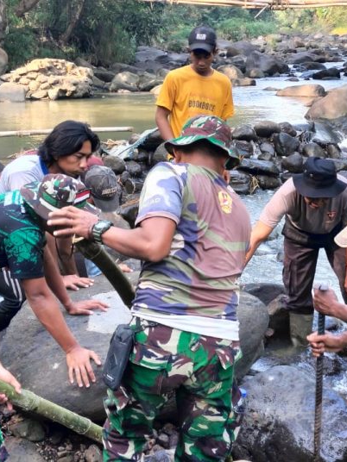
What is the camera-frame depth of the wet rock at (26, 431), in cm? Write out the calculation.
Opposite edges: (8, 423), (45, 435)
True size parallel to the image plane ≈ 22.7 cm
Apparent size = √((45 − 8)² + (435 − 423)²) = 39 px
Focal length ≈ 620 px
Depth = focal length × true size / apparent size = 620 × 22.7 / 39 = 360.9 cm
